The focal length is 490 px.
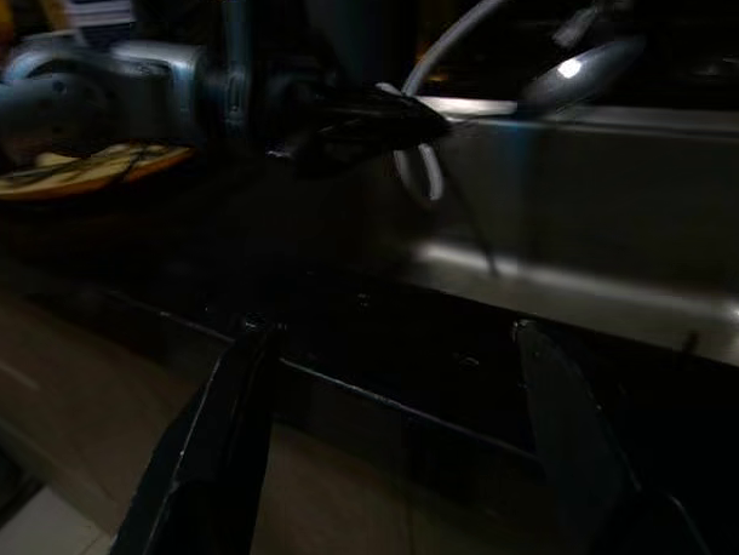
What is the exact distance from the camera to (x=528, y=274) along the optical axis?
0.596 m

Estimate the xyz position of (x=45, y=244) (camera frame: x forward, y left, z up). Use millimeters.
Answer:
(280, 189, 20)

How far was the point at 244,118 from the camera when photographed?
25.2cm

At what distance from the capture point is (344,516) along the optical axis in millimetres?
268

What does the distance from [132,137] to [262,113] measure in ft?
0.261

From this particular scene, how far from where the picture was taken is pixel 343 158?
0.282 meters

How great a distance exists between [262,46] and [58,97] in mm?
107

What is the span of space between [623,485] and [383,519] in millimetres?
205

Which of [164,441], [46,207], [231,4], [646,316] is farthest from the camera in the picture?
[646,316]

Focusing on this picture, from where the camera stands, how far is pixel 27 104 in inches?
9.38

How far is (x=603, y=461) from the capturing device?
73mm

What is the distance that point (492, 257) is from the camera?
1.996 feet

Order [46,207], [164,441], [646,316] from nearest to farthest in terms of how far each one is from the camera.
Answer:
[164,441] → [46,207] → [646,316]

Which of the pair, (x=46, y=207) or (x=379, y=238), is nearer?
(x=46, y=207)

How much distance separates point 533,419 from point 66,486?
2.852ft

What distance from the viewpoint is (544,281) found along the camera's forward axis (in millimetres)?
586

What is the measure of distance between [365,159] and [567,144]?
0.303m

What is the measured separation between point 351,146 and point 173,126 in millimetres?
100

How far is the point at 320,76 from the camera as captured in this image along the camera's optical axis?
0.259m

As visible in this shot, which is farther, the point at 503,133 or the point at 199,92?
the point at 503,133

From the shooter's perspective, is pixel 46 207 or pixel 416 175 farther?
pixel 416 175

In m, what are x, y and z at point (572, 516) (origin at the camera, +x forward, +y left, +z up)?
(0.081, -0.033, -0.039)

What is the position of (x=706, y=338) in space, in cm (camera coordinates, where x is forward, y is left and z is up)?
(48.1, -33.1, -6.0)
